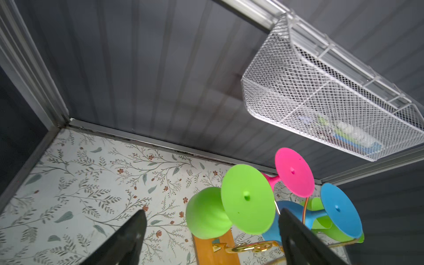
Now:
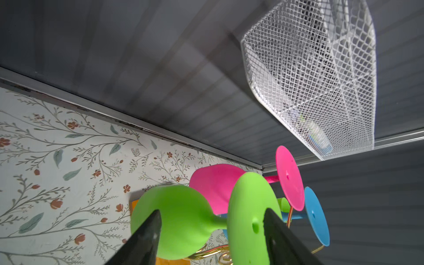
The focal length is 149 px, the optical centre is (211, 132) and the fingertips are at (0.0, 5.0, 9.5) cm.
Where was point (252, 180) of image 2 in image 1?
[242, 170]
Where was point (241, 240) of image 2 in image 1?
[231, 204]
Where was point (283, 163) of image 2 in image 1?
[286, 160]
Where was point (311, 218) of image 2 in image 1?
[330, 211]
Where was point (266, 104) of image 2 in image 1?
[261, 118]
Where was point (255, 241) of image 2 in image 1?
[247, 205]
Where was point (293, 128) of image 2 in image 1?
[305, 132]
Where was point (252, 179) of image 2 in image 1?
[242, 169]
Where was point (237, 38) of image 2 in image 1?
[243, 74]
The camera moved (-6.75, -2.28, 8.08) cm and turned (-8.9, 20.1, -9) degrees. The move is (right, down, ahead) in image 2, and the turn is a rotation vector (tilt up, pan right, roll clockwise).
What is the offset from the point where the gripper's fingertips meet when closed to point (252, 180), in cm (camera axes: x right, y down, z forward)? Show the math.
Same point in image 1: (242, 170)
Lens distortion: small
With the camera's turn undone = (242, 170) rotated by (8.9, -20.1, 9) degrees = (185, 146)
Shift in x = 185 − 252 = -67 px
Pixels from centre = 185 − 211 = -26 px
Depth = (focal length × move right − pixels from centre × move ahead) ÷ shift = (149 × (-6.75) − (-26) × 8.08) ÷ (-67) = (-1005.75 − (-210.08)) ÷ (-67) = -795.67 ÷ (-67) = 11.9 cm
Right of the camera ≈ 3.3 cm
Down from the camera ≈ 3.6 cm
From the fingertips = (right, down, depth) − fingertips = (3.3, 3.6, 11.9) − (0.0, 5.0, 9.5) = (3.3, -1.4, 2.4) cm
Between the fingers? no
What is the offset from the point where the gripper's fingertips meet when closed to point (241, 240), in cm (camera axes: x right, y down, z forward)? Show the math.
Same point in image 1: (231, 204)
Lens distortion: small
With the camera's turn undone = (231, 204) rotated by (8.9, -20.1, 9) degrees = (169, 177)
Shift in x = 169 − 241 = -72 px
Pixels from centre = 169 − 211 = -42 px
Depth = (focal length × move right − pixels from centre × move ahead) ÷ shift = (149 × (-6.75) − (-42) × 8.08) ÷ (-72) = (-1005.75 − (-339.36)) ÷ (-72) = -666.39 ÷ (-72) = 9.3 cm
Right of the camera ≈ 1.8 cm
Down from the camera ≈ 6.4 cm
From the fingertips = (right, down, depth) − fingertips = (1.8, 6.4, 9.3) − (0.0, 5.0, 9.5) = (1.8, 1.4, -0.2) cm
Between the fingers? maybe
